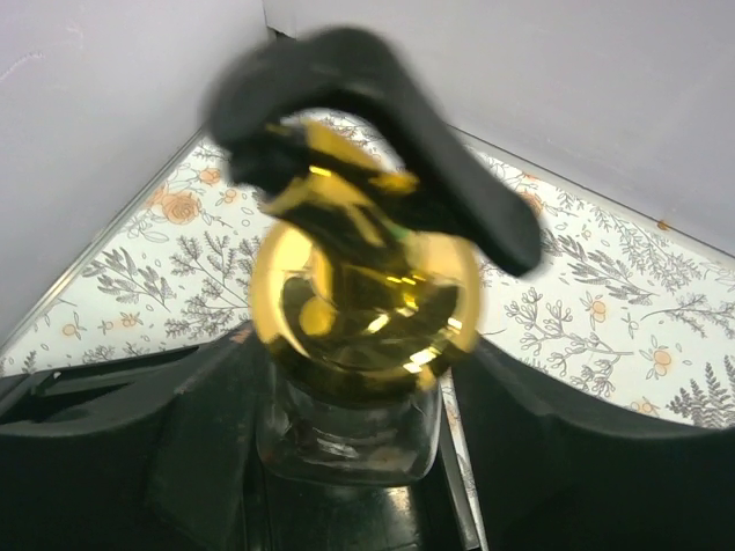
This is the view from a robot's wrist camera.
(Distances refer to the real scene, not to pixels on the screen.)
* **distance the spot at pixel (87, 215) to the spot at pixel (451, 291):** 379 millimetres
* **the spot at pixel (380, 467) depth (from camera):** 129 millimetres
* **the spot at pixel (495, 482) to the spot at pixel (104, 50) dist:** 372 millimetres
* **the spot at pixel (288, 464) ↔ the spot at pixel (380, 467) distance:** 26 millimetres
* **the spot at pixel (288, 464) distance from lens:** 129 millimetres
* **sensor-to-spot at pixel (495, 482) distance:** 99 millimetres
